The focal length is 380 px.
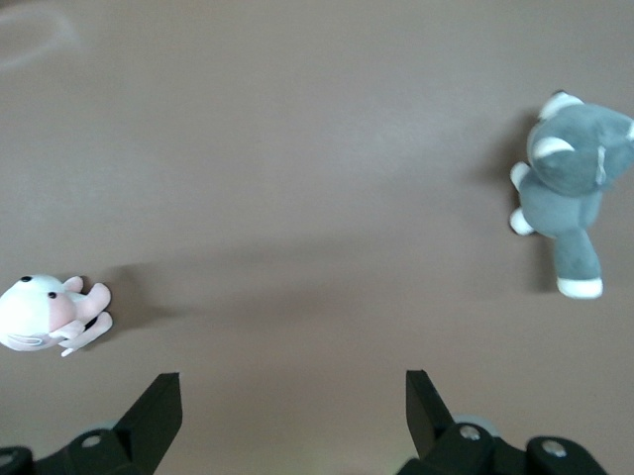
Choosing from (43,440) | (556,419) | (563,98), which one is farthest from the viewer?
(43,440)

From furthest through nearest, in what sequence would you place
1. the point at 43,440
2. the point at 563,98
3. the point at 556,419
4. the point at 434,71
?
1. the point at 43,440
2. the point at 556,419
3. the point at 434,71
4. the point at 563,98

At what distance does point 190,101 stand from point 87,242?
32.0cm

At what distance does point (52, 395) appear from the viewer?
0.747 metres

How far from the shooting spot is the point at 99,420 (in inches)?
29.29

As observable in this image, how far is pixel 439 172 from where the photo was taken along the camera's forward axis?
2.016ft

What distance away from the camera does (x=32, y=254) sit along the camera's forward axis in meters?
0.707

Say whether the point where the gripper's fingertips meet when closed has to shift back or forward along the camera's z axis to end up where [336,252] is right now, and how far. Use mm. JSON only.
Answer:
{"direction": "forward", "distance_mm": 486}

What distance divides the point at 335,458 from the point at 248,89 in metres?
0.673

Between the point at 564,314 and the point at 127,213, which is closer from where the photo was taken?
the point at 564,314

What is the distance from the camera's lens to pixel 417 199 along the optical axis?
62.4 cm

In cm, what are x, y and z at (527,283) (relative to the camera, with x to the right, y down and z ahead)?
(34.1, 7.3, 62.5)

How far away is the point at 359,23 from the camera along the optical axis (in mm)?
594

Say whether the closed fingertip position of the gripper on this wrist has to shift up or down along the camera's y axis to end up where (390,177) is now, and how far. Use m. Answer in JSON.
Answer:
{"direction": "up", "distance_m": 0.160}

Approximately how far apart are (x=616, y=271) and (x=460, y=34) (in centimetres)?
45.0

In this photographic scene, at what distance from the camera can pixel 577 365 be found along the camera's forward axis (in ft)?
2.083

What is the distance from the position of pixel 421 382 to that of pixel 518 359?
608 mm

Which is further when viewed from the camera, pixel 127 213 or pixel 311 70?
pixel 127 213

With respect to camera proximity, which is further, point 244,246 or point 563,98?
point 244,246

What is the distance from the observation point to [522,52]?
57.7 cm

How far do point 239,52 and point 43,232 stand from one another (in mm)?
483

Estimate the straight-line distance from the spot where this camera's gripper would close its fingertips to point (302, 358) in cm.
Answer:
54.2

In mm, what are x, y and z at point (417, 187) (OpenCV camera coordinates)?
(159, -84, 621)

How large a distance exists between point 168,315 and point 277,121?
398 millimetres

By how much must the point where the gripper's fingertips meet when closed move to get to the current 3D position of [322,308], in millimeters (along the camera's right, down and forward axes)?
(16, 60, 503)

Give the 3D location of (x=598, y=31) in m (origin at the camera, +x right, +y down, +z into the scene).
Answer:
(0.413, -0.308, 0.562)

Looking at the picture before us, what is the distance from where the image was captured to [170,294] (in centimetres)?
69.1
